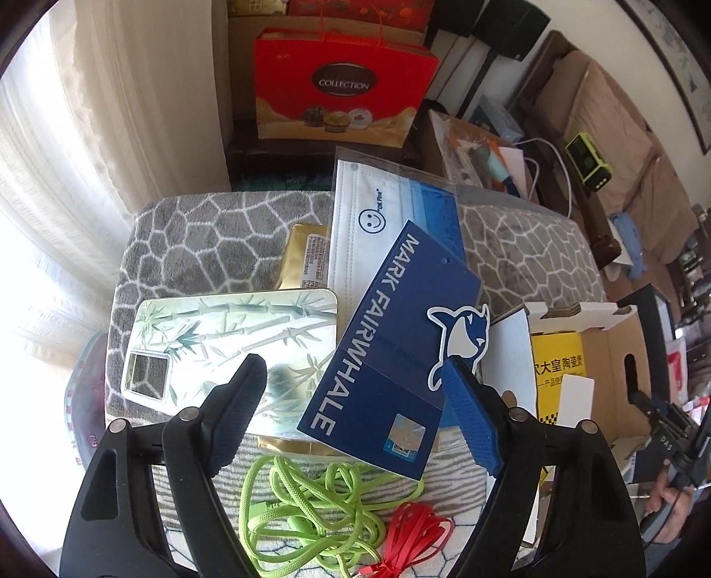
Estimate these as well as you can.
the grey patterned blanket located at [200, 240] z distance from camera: 19.9cm
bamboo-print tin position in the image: [231, 347]
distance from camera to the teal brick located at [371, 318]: no teal brick visible
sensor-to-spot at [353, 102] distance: 44.4cm
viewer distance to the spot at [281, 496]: 13.4cm
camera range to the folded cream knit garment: can't see any folded cream knit garment
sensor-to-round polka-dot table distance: round polka-dot table not visible
